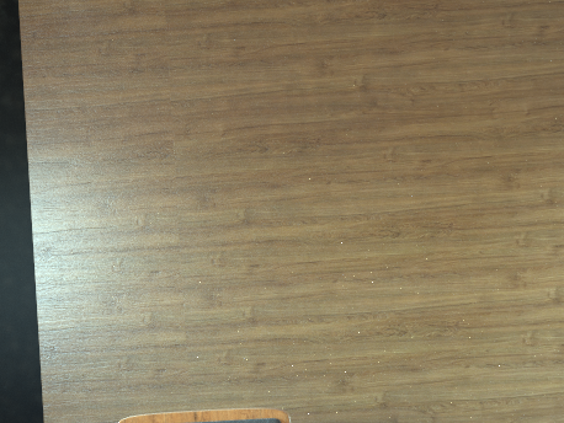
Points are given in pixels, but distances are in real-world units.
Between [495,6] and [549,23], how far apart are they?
0.41 m

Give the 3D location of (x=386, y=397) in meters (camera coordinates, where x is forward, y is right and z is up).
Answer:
(7.79, 0.75, -1.35)

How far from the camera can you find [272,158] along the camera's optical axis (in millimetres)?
7986

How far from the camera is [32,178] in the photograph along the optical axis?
8.19 meters

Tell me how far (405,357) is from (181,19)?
9.67ft

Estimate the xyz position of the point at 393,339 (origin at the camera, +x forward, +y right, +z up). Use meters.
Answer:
(7.81, 0.80, -0.93)

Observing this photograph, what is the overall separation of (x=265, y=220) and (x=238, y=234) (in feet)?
0.72

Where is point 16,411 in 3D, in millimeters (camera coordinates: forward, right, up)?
(8222, -1945, -1480)

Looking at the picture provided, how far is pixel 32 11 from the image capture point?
825 centimetres

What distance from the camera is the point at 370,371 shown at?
782cm

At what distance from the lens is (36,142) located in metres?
8.20

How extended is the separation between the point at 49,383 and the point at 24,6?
2753 mm

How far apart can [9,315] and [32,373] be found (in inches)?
18.1

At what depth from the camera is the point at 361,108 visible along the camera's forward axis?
312 inches

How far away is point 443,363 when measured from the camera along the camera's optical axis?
25.5 feet

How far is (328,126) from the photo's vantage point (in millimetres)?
7949

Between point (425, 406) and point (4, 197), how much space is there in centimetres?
346

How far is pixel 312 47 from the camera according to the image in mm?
7995
